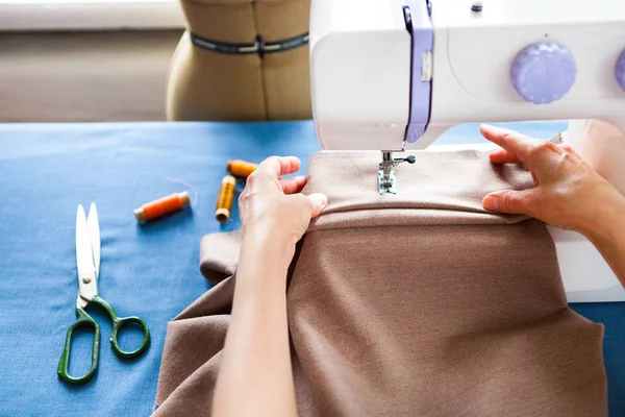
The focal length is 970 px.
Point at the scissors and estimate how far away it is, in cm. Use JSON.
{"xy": [93, 298], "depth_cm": 84.6}
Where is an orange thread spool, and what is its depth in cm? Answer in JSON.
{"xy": [161, 206], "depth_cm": 92.1}
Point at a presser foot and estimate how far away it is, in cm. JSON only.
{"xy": [389, 172], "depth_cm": 80.9}
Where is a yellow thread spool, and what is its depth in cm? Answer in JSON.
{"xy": [225, 199], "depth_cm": 93.1}
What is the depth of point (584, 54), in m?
0.72
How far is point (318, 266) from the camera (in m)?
0.77
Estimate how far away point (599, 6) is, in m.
0.71
